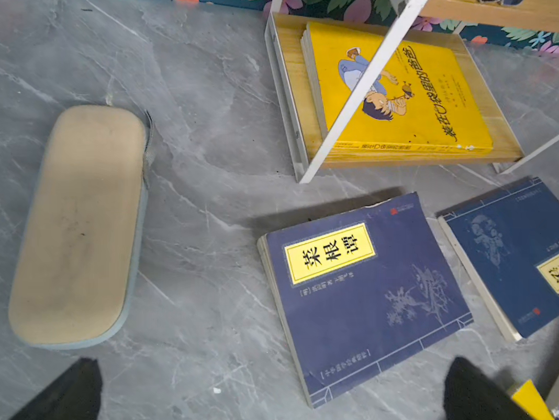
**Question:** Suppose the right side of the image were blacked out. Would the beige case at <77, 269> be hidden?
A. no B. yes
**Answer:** A

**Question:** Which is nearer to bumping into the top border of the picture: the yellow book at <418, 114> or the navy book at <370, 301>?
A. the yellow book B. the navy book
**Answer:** A

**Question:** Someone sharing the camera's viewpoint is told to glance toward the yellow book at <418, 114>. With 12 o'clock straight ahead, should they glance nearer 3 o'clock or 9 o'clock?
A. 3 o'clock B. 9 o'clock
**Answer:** A

